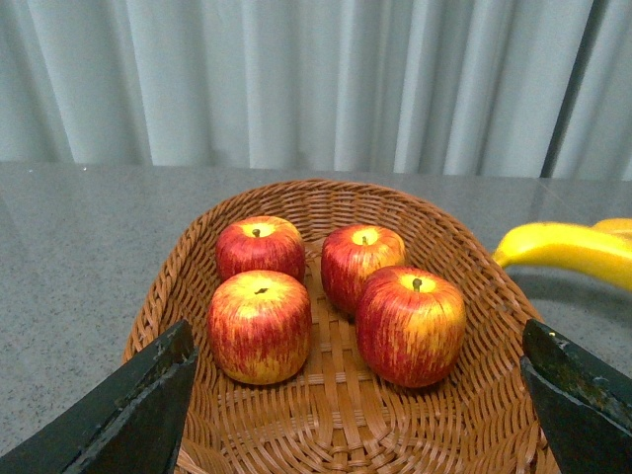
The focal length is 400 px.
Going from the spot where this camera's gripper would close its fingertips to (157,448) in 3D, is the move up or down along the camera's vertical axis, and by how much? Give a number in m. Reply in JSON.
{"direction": "down", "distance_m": 0.021}

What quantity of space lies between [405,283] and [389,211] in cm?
16.7

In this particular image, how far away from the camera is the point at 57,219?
484 mm

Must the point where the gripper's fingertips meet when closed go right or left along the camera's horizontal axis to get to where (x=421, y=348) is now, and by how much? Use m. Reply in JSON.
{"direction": "right", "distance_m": 0.051}

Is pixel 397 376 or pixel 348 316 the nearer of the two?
pixel 397 376

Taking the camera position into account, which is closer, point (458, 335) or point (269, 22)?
point (458, 335)

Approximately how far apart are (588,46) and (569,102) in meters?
0.076

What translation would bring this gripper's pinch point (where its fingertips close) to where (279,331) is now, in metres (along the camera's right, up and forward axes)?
(-0.030, -0.030, 0.129)

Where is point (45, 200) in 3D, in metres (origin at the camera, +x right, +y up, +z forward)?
(-0.368, 0.057, 0.532)

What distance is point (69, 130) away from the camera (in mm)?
631

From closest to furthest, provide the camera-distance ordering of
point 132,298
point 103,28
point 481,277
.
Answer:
point 481,277 → point 132,298 → point 103,28

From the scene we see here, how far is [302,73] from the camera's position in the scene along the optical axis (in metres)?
0.615

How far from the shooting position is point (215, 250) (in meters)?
0.307

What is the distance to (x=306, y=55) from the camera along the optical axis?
1.976 feet

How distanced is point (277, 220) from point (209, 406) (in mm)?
151

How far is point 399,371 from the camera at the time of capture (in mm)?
236

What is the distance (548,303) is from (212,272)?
302mm

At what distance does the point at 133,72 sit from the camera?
2.003 ft

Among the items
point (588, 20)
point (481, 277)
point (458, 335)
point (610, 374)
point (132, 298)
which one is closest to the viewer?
point (610, 374)

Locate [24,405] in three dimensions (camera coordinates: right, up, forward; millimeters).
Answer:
(-191, -106, 256)

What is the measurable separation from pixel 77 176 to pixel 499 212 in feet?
2.057

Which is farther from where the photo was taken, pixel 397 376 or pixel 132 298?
pixel 132 298

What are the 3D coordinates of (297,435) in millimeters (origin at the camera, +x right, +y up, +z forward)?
(-11, -112, 227)

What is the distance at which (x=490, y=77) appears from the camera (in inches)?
23.04

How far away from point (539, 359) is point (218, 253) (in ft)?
0.817

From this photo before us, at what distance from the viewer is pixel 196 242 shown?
319 mm

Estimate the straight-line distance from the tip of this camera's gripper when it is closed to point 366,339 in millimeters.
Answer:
149
